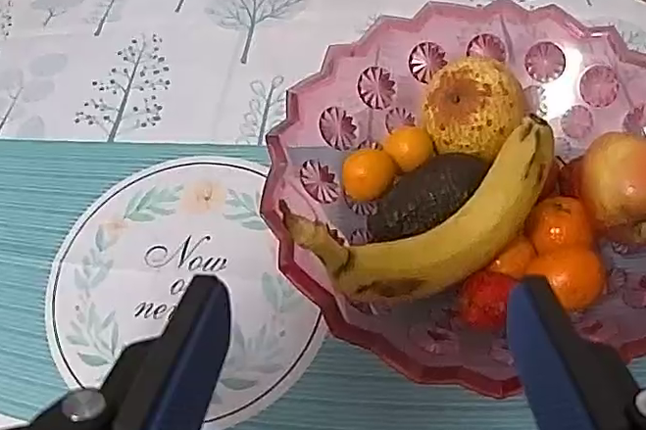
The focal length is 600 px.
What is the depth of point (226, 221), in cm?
40.1
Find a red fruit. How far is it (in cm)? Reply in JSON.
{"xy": [482, 298], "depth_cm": 29.7}
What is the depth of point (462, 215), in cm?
30.8
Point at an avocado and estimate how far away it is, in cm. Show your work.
Position in the image: (439, 188)
Endpoints: (368, 231), (485, 160)
Apparent size = √((485 - 368)² + (231 - 160)²) = 137 px
True size ≈ 8.0 cm
Depth = focal length × true size / apparent size = 600 × 8.0 / 137 = 35.0 cm
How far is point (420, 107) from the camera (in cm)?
41.9
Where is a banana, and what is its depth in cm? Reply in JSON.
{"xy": [417, 267], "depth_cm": 29.4}
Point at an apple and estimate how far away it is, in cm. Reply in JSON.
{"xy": [635, 183], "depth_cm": 29.4}
